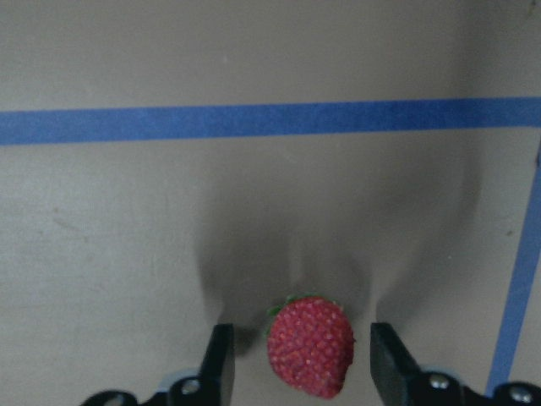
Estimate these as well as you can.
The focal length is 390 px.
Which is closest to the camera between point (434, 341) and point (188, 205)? point (188, 205)
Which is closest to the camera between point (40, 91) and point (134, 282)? point (40, 91)
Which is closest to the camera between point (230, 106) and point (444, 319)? point (230, 106)
